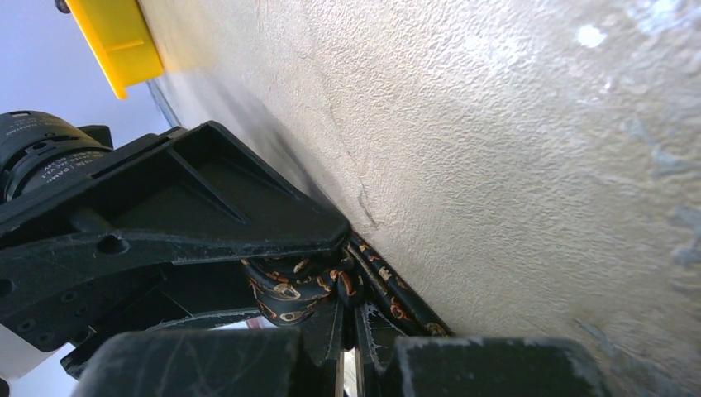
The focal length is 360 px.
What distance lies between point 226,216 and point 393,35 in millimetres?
95

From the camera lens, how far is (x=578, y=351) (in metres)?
0.03

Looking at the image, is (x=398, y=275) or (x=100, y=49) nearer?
(x=398, y=275)

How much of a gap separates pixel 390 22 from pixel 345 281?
0.09 m

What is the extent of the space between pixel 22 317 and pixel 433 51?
6.80 inches

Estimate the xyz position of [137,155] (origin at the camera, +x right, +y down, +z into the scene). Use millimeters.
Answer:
(-90, -19, 145)

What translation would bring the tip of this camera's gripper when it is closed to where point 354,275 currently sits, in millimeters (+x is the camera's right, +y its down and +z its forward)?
(1, -9, -13)

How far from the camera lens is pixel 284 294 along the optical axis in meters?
0.13

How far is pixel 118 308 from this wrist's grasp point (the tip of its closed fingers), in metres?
0.11

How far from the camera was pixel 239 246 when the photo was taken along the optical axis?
0.13 metres

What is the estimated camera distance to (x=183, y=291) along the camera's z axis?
0.17m

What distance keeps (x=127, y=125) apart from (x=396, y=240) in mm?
820

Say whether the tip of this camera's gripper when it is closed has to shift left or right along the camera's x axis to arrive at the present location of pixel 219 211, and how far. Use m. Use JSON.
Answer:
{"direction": "left", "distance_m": 0.051}

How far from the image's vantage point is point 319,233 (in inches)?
5.29

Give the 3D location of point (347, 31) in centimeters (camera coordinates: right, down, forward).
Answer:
(-0.2, -4.2, 8.8)

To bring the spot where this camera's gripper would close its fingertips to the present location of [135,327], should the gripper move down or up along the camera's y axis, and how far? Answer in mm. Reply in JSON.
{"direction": "down", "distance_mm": 20}

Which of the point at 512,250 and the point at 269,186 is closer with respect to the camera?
the point at 512,250

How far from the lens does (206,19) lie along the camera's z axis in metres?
0.19

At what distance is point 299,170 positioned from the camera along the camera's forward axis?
0.541ft

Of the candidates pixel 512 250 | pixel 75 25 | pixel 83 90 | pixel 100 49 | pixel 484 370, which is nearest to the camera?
pixel 484 370

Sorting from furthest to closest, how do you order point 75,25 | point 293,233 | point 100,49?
point 75,25 → point 100,49 → point 293,233

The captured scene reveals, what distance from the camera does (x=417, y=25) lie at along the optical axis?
68 mm

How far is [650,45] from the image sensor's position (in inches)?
1.57

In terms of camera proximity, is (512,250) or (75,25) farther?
(75,25)

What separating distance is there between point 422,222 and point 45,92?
0.80 meters

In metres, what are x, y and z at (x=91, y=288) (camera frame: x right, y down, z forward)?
(-0.112, 0.036, 0.150)
